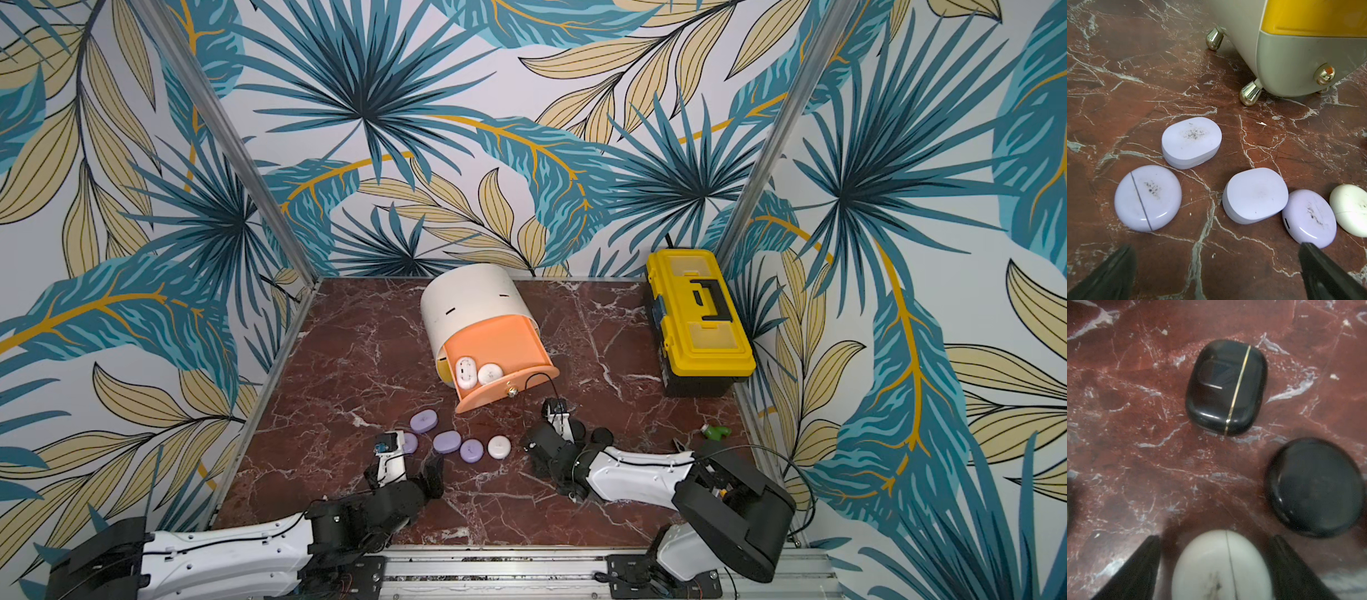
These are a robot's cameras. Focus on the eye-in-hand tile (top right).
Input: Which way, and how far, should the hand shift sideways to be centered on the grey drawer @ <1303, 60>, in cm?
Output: About 9.4cm to the right, I think.
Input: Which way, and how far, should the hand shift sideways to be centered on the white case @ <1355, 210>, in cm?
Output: About 13.4cm to the right, I think.
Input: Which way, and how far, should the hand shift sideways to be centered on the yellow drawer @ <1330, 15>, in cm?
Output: About 10.2cm to the right, I think.
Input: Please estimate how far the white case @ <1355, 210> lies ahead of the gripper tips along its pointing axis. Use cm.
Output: Close to 6.3cm.
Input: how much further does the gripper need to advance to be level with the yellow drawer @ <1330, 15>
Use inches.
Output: The yellow drawer @ <1330, 15>: 5.0in.
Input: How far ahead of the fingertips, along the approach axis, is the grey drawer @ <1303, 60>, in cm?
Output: 14.6cm from the fingertips.
